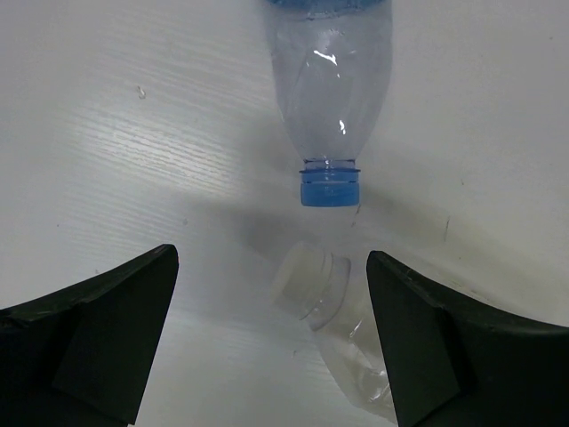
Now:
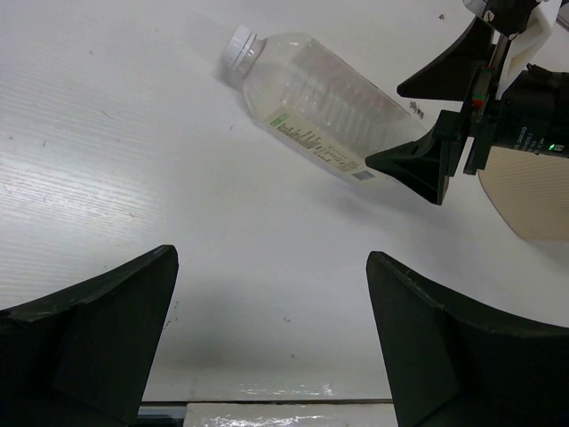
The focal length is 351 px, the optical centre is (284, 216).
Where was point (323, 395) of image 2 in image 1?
out of view
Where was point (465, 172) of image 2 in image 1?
out of view
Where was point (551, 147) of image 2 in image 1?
moved
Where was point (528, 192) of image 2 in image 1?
out of view
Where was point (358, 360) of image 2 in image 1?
out of view
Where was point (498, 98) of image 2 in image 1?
out of view
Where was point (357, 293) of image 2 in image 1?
out of view
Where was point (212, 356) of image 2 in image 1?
out of view
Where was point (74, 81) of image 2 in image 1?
hidden
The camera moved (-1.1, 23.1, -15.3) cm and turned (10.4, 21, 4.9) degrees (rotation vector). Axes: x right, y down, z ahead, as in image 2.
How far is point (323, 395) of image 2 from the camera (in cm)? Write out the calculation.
In image 1: out of view, so can't triangulate
Depth ≈ 38.7 cm
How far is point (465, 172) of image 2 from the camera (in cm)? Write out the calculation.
In image 1: out of view, so can't triangulate
Depth ≈ 29.5 cm
